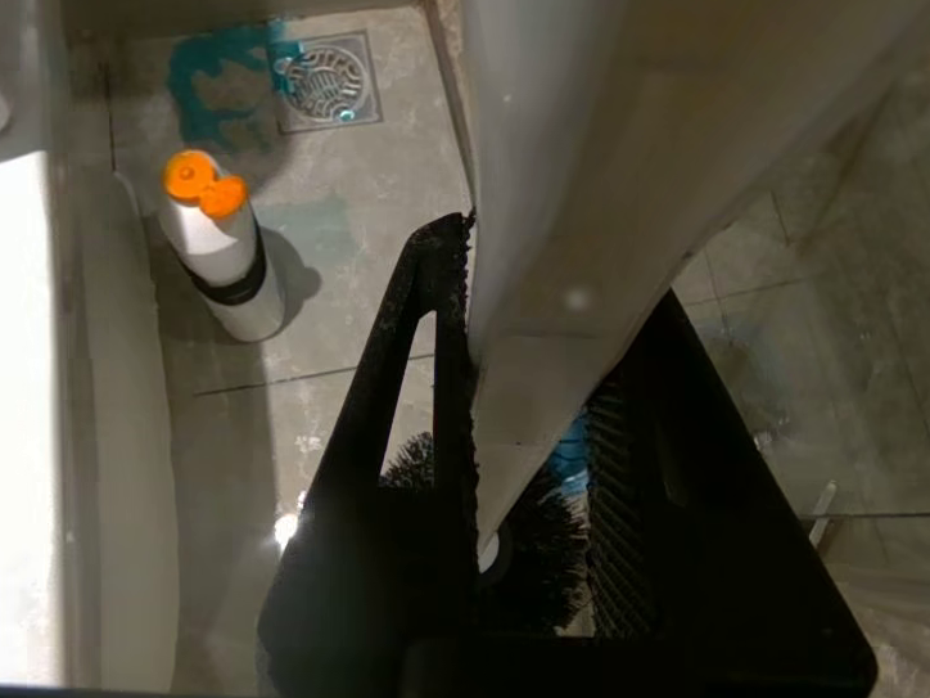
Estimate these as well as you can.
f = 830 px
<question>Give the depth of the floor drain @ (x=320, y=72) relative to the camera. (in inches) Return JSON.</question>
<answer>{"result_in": 32.6}</answer>
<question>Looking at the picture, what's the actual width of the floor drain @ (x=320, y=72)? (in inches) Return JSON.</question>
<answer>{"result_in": 3.7}</answer>
